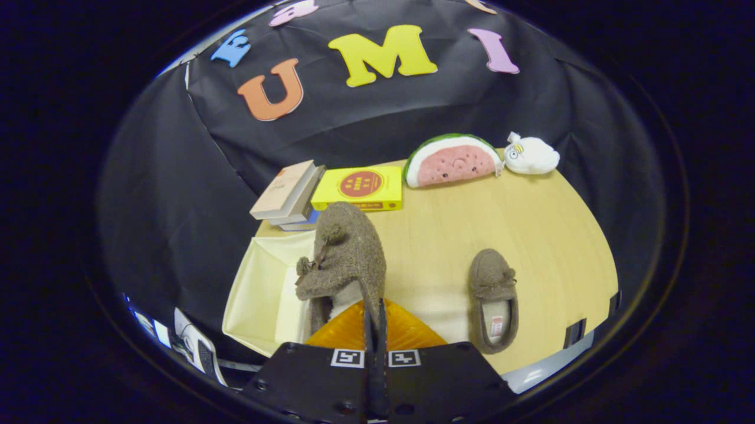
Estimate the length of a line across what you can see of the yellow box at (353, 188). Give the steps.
True span ≈ 26.4 cm
Edges: (315, 190), (402, 187)
Span in pixels = √((402 - 315)² + (190 - 187)²) = 87 px
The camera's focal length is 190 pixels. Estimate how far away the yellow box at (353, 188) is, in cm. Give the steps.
Depth = focal length · true span / span in pixels = 190 · 26.4 / 87 = 57.7 cm
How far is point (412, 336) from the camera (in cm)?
8.0
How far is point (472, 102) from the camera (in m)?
0.595
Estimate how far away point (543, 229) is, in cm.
35.5
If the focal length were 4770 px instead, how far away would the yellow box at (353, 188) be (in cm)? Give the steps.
Depth = focal length · true span / span in pixels = 4770 · 26.4 / 87 = 1447.4 cm
